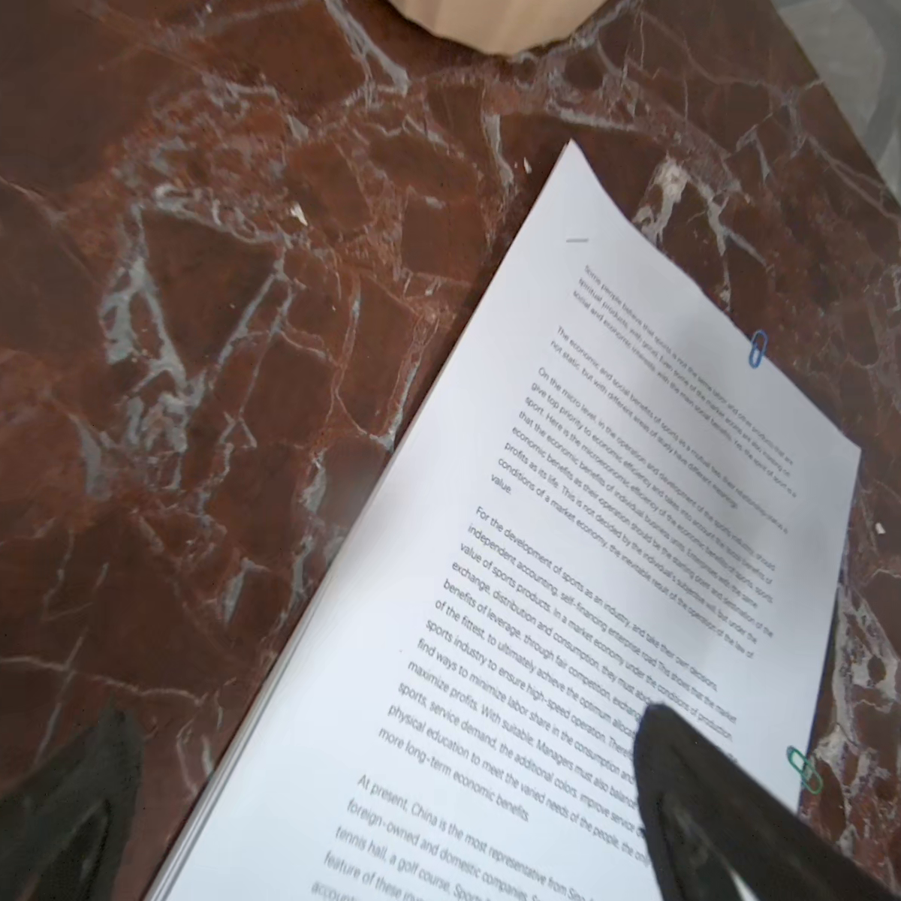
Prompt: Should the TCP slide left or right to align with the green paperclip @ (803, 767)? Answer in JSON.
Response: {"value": "right"}

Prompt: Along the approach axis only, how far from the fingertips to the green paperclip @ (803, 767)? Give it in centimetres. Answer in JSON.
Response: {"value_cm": 7.0}

